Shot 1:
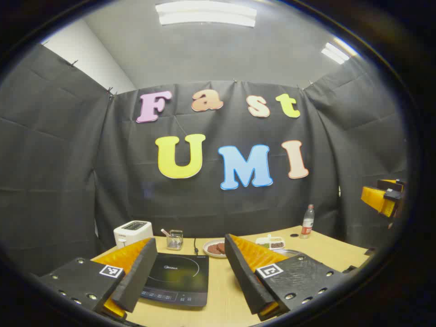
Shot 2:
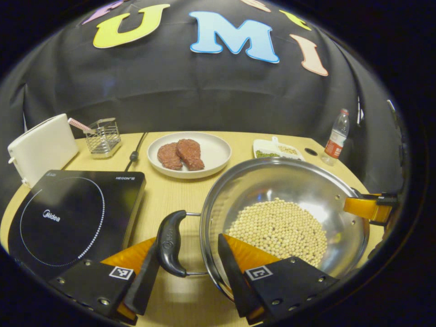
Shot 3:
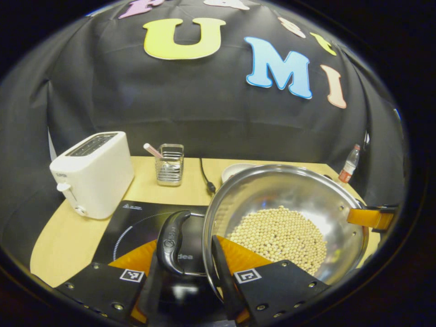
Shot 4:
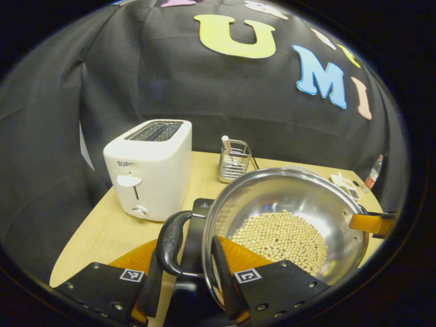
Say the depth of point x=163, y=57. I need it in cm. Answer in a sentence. In this image, the depth of point x=163, y=57 is roughly 38.0 cm.
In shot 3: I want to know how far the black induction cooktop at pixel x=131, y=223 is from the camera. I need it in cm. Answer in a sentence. The black induction cooktop at pixel x=131, y=223 has a depth from the camera of 21.9 cm.
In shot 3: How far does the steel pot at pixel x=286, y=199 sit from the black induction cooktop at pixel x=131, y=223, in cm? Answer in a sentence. The distance separating the black induction cooktop at pixel x=131, y=223 and the steel pot at pixel x=286, y=199 is roughly 30.1 cm.
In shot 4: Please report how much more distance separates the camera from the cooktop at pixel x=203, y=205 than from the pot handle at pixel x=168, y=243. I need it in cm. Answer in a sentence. From the camera, the cooktop at pixel x=203, y=205 is more distant than the pot handle at pixel x=168, y=243 by 17.1 cm.
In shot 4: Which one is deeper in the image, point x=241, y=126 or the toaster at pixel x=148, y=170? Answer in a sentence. Checking the toaster at pixel x=148, y=170 against point x=241, y=126, the farther from the camera turns out to be point x=241, y=126.
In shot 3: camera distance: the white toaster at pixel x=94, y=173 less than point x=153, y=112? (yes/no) yes
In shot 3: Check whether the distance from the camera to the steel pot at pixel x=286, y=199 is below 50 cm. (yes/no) yes
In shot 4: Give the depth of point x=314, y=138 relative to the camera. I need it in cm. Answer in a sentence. Measured from the camera, point x=314, y=138 is 61.2 cm away.
